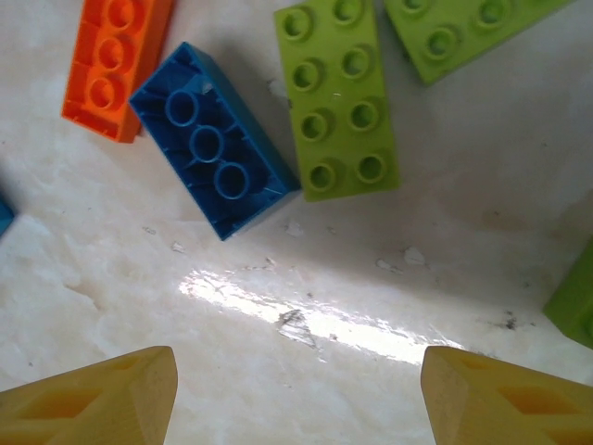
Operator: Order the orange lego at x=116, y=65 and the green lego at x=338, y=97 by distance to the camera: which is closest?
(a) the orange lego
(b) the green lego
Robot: b
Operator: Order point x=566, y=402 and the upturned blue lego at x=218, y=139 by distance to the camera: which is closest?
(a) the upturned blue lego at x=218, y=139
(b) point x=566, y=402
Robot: b
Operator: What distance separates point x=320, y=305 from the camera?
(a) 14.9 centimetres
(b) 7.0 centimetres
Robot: a
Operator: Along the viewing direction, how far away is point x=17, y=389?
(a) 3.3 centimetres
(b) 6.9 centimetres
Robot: b
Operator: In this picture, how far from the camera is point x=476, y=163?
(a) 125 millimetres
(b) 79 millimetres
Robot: a
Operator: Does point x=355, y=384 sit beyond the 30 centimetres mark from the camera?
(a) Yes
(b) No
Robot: b
